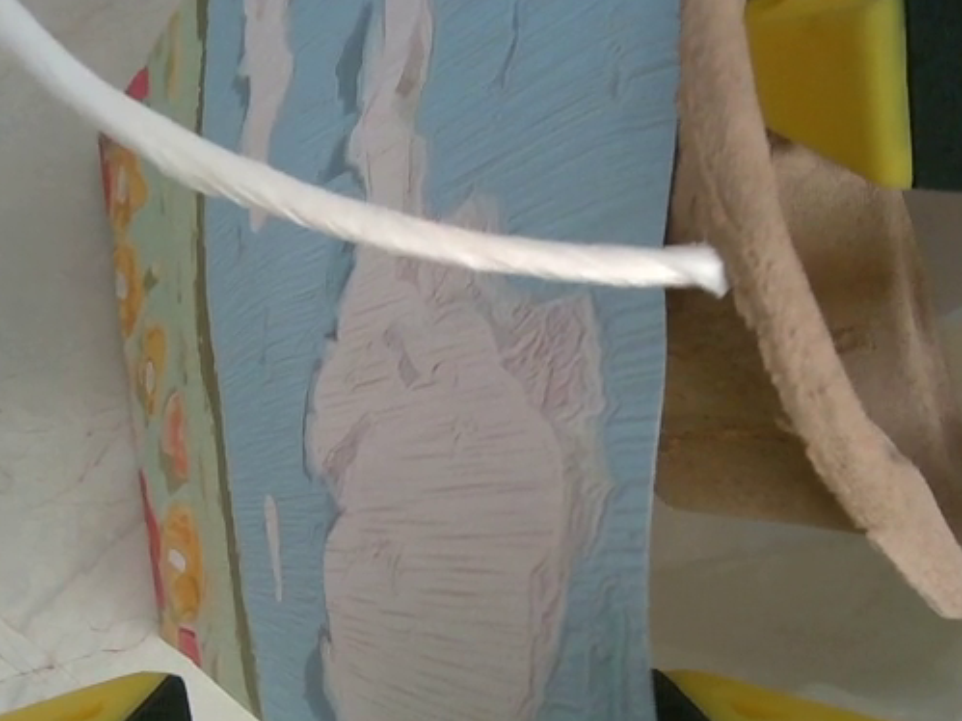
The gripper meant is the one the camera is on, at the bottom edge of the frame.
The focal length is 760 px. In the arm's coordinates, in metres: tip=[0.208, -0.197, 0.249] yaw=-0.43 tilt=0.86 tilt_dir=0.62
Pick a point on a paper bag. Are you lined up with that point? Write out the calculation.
Paper bag: pixel (455, 440)
Spot straight below the gripper: (109, 655)
Gap right in the picture ≈ 0.002 m
Gap up in the picture ≈ 0.033 m
Picture right, in the arm's axes = (cos(yaw), sin(yaw)) = (cos(-0.43), sin(-0.43)) = (0.909, -0.417)
Picture up, in the arm's axes = (-sin(yaw), cos(yaw)) = (0.417, 0.909)
Move = gap right * picture right + gap up * picture up = 0.002 * (0.909, -0.417) + 0.033 * (0.417, 0.909) = (0.016, 0.029) m
Goal = tip + move = (0.208, -0.197) + (0.016, 0.029) = (0.224, -0.168) m
Length of the move = sqrt(0.016^2 + 0.029^2) = 0.033 m
Lined up (within 0.02 m)? 0.033 >= 0.02, so no
